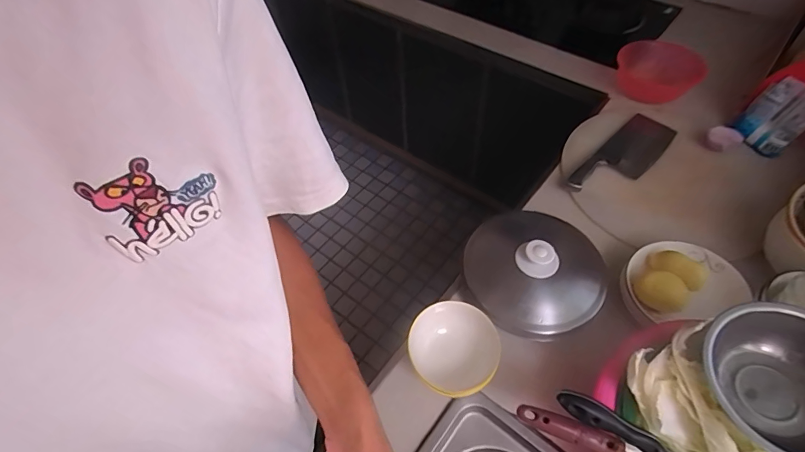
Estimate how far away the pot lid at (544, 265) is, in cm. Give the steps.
Edge pixels: (462, 273), (607, 273)
Physical size ≈ 23.8 cm
Size in the image = 607 − 462 = 145 px
Focal length ≈ 410 px
Distance = focal length × physical size ÷ size in the image = 410 × 23.8 ÷ 145 = 67.3 cm
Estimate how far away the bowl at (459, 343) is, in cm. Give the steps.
Edge pixels: (454, 300), (454, 398)
Physical size ≈ 14.3 cm
Size in the image = 398 − 300 = 98 px
Distance = focal length × physical size ÷ size in the image = 410 × 14.3 ÷ 98 = 59.8 cm
